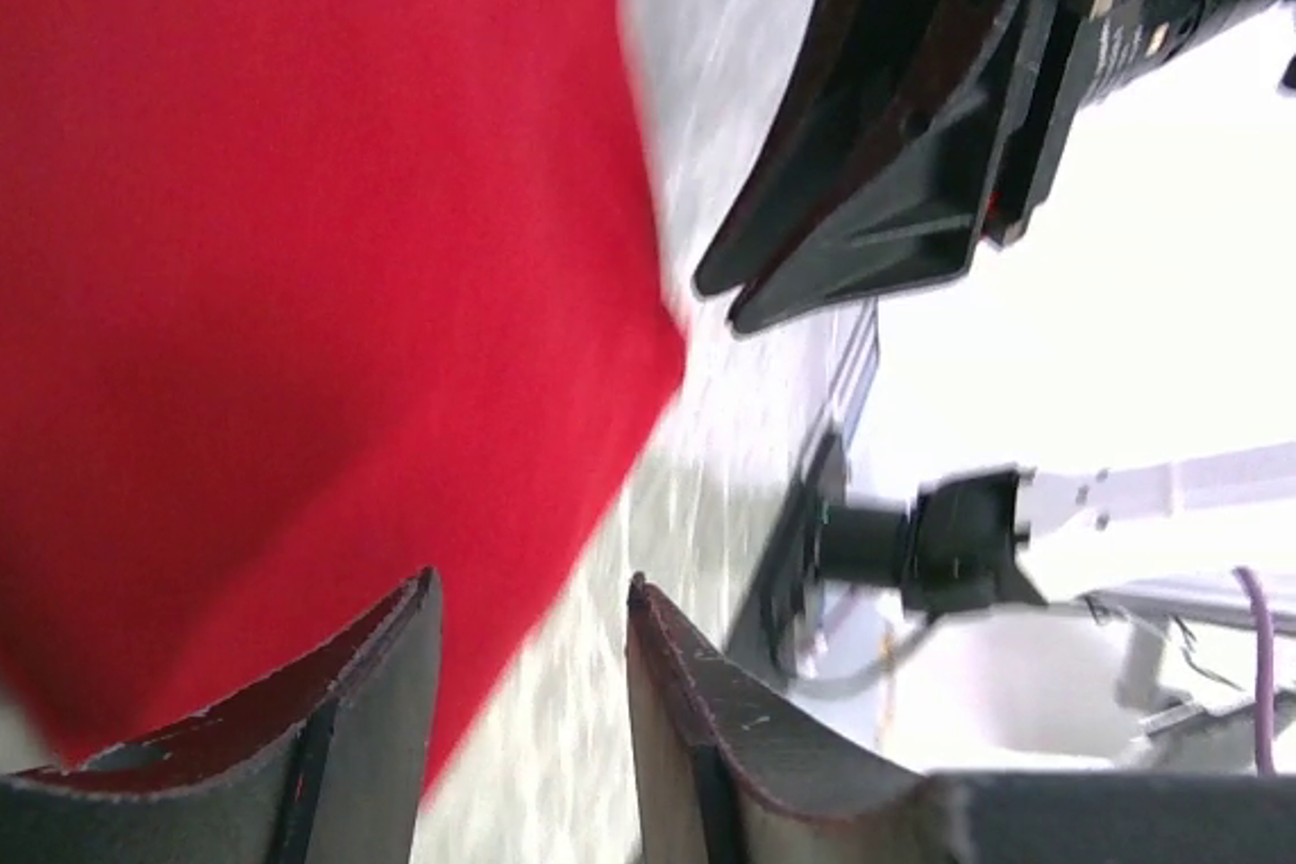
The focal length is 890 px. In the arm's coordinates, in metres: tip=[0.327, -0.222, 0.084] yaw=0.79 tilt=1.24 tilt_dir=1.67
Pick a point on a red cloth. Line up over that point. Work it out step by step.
Red cloth: pixel (255, 311)
Going straight down, the gripper lands at: (248, 566)
Gap right in the picture ≈ 0.000 m
Gap up in the picture ≈ 0.052 m
Picture right, in the arm's axes = (cos(yaw), sin(yaw)) = (cos(0.79), sin(0.79)) = (0.704, 0.710)
Picture up, in the arm's axes = (-sin(yaw), cos(yaw)) = (-0.710, 0.704)
Move = gap right * picture right + gap up * picture up = 0.000 * (0.704, 0.710) + 0.052 * (-0.710, 0.704) = (-0.037, 0.037) m
Target = tip + move = (0.327, -0.222) + (-0.037, 0.037) = (0.290, -0.185) m
Length of the move = sqrt((-0.037)^2 + 0.037^2) = 0.052 m
Lined up already (within 0.02 m)? 0.052 >= 0.02, so no
